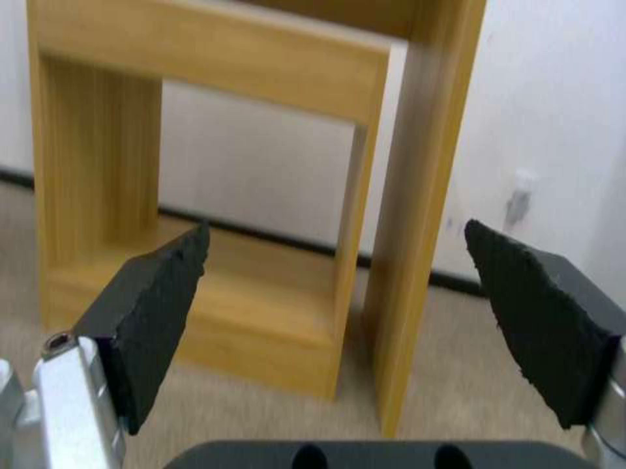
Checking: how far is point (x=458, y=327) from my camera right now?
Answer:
990 millimetres
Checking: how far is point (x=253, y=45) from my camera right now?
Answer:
512 millimetres
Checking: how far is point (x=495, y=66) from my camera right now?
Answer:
1084 millimetres
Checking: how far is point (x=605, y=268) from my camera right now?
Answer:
1182 millimetres
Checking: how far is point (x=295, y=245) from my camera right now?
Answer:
1244 millimetres
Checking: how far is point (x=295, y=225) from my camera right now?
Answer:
1236 millimetres
